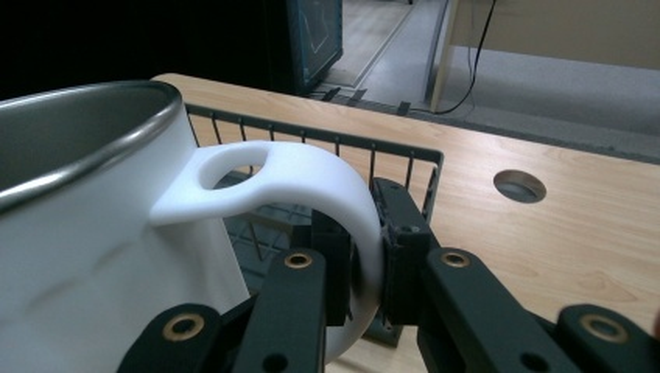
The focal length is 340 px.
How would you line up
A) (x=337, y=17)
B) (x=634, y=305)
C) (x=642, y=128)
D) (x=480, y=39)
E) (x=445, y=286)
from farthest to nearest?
(x=337, y=17), (x=642, y=128), (x=480, y=39), (x=634, y=305), (x=445, y=286)

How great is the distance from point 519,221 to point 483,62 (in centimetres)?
212.3

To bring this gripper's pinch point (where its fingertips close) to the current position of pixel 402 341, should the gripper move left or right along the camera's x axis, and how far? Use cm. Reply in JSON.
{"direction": "right", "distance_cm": 4.3}

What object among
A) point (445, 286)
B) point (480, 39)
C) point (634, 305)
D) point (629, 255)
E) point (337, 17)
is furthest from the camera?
point (337, 17)

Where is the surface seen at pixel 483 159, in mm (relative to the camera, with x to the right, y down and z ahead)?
(173, -30, 379)

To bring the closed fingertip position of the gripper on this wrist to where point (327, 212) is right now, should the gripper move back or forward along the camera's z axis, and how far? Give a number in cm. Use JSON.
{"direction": "back", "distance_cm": 3.6}

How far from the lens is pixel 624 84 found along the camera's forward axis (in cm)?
187.3

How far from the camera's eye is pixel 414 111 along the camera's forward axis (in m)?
1.691

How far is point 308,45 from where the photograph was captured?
1.657 meters

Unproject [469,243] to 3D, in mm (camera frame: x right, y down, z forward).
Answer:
(123, 50, 296)

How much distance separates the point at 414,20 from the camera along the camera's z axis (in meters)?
2.677

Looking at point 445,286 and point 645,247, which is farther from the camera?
point 645,247

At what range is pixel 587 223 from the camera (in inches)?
12.11

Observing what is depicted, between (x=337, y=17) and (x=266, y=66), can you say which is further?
(x=337, y=17)

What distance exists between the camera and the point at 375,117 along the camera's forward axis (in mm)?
450

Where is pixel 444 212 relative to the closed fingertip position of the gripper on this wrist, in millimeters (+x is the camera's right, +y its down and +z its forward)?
(101, 18, 211)

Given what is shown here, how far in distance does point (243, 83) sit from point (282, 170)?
1.598m

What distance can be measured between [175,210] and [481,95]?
78.90 inches

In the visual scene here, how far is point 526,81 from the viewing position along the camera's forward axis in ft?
6.332

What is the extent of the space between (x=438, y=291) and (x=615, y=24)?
1637 millimetres

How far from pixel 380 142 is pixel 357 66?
1991 mm

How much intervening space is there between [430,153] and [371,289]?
0.160 meters

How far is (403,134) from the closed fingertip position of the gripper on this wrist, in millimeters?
325

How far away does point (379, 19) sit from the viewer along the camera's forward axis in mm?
2725

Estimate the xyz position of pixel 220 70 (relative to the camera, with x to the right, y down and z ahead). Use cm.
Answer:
(-49.8, -52.8, 154.0)

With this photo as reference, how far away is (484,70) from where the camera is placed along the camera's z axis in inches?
80.30

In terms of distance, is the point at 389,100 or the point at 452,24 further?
the point at 389,100
